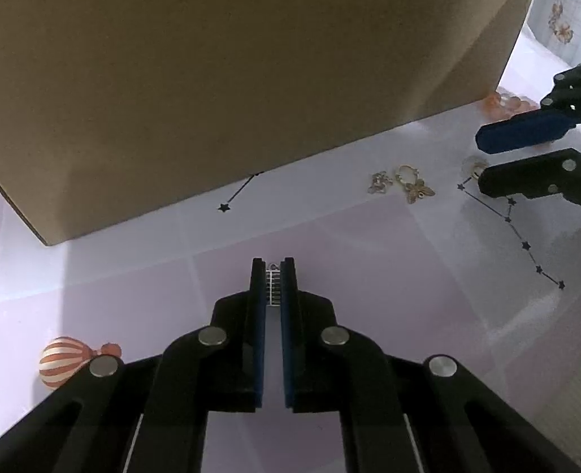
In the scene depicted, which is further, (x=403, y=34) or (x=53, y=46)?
(x=403, y=34)

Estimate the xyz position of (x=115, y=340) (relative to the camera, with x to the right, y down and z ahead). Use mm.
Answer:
(-65, 42, 117)

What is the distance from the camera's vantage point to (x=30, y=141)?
9.0 centimetres

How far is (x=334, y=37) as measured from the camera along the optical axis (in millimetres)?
113

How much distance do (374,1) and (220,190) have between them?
0.347ft

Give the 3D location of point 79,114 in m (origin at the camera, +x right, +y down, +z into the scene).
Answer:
(-0.068, -0.037, 0.092)

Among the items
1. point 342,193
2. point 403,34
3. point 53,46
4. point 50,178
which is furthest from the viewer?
point 342,193

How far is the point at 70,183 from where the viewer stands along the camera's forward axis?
113 millimetres

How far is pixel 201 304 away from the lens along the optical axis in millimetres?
128

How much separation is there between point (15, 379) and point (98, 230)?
80mm

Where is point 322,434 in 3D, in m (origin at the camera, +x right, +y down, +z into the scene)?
(0.011, 0.068, 0.106)

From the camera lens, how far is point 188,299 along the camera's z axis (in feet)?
0.423

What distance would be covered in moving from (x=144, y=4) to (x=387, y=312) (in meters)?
0.134

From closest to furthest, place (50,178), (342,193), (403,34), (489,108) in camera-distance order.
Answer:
(50,178)
(403,34)
(342,193)
(489,108)

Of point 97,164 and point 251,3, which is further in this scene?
point 97,164

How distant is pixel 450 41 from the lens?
0.143 metres

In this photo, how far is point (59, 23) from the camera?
65 millimetres

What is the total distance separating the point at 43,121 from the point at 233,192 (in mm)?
90

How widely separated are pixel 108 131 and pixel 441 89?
0.173 m

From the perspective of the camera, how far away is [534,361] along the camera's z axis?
0.118 metres

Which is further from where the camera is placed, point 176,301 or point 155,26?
point 176,301

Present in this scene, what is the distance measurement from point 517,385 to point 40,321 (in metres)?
0.198

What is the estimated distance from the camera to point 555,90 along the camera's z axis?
13.7 cm
